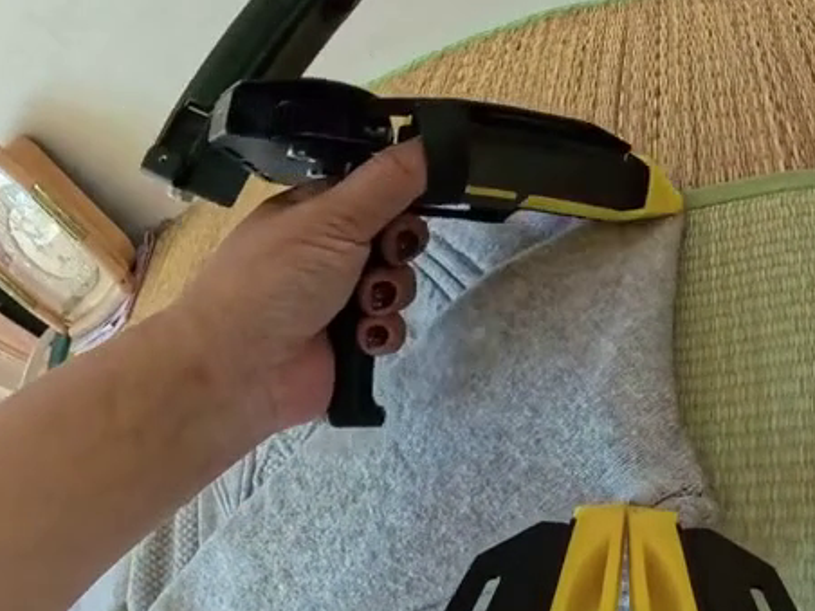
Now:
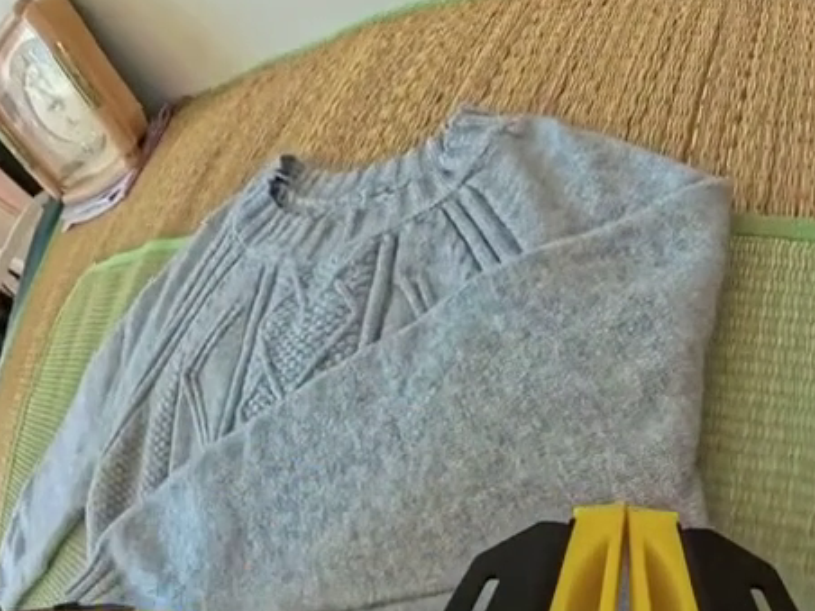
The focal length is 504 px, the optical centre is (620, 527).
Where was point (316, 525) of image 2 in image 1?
[335, 556]
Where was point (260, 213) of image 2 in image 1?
hidden
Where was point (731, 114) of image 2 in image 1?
[649, 111]
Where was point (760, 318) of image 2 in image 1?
[710, 276]
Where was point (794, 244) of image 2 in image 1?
[729, 205]
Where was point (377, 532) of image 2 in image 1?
[394, 549]
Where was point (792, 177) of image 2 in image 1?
[716, 149]
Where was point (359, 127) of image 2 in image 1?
hidden
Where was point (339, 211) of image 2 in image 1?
hidden
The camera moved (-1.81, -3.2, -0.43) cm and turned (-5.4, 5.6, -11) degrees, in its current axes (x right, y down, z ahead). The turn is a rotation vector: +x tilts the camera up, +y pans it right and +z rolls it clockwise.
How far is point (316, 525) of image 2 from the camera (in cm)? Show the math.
In image 1: (335, 556)
Lens distortion: too large to triangulate
Depth ~ 22.0 cm
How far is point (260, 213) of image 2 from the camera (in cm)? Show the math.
In image 1: hidden, so can't triangulate
Depth ~ 25.9 cm
